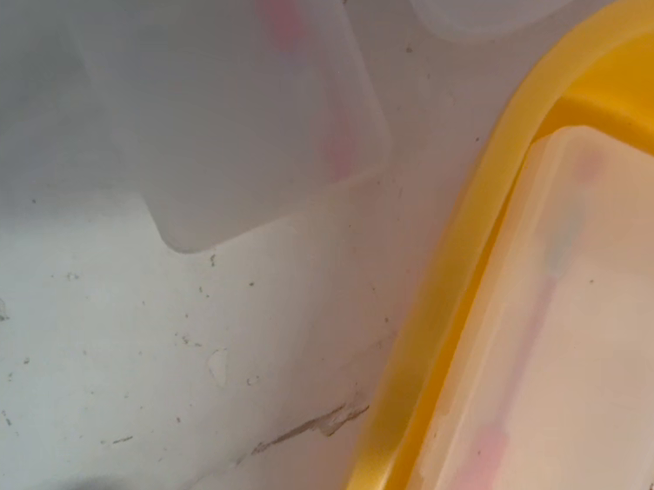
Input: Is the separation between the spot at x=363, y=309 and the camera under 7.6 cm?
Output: no
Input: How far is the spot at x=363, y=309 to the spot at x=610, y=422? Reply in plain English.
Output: I'd say 8.1 cm.
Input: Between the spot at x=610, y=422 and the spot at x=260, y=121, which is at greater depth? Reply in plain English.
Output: That would be the spot at x=260, y=121.
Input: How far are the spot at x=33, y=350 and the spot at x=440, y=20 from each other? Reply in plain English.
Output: I'd say 15.5 cm.
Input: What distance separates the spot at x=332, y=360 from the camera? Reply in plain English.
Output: 19.1 cm, roughly.
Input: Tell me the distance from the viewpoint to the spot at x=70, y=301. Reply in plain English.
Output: I'd say 18.7 cm.
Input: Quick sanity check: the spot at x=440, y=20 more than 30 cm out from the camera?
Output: no
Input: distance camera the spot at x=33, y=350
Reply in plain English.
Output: I'd say 18.8 cm.
